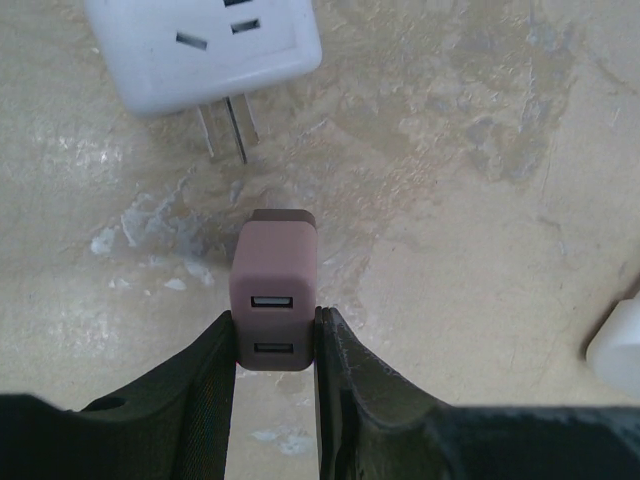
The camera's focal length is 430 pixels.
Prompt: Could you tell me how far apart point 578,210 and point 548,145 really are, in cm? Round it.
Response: About 4 cm.

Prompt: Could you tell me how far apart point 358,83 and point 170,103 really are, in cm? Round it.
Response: About 10 cm.

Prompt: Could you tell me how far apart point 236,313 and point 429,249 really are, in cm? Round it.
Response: About 11 cm.

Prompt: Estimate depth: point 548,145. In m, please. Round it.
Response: Its depth is about 0.22 m.

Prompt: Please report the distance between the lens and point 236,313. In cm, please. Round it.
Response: 13 cm.

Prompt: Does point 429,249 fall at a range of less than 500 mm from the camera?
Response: Yes

